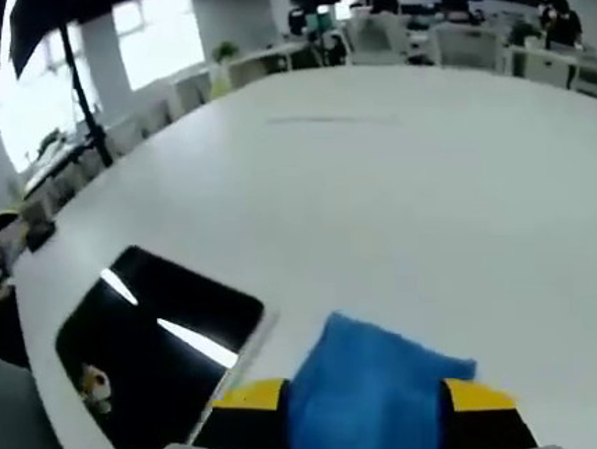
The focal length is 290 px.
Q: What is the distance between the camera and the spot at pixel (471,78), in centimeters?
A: 66.0 centimeters.
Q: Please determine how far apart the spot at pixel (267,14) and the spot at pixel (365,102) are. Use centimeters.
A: 647.8 centimeters.
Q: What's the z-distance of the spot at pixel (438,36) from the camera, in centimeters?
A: 147.9 centimeters.
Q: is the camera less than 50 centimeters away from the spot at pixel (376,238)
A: Yes.
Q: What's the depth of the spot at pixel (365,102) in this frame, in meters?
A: 0.555 meters.
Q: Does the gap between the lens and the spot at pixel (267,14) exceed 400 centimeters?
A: Yes.
